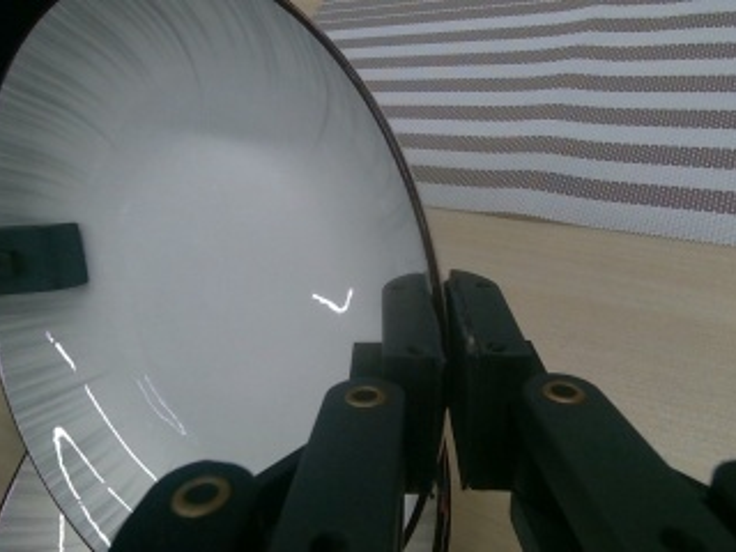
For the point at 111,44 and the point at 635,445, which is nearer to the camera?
the point at 635,445

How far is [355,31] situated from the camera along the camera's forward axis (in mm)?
371

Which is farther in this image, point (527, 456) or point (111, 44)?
point (111, 44)

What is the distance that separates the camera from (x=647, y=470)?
0.053m

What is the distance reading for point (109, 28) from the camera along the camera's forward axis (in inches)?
5.75

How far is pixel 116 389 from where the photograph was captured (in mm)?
192

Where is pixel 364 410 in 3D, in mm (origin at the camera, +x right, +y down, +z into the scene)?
(0, 18, 67)

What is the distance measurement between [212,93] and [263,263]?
5.4cm

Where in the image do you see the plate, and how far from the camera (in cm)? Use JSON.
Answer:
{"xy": [203, 254], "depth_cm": 17.6}

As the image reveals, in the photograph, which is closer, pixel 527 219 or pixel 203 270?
pixel 203 270

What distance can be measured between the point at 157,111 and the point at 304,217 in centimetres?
6.2

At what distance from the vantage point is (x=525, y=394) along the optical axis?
0.069m

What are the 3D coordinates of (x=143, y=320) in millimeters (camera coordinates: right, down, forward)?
(-82, 17, 187)

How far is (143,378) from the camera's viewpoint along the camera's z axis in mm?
190

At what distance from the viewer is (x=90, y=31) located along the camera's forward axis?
148 millimetres

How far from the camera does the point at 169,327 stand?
7.24 inches

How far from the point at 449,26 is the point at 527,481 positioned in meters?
0.325
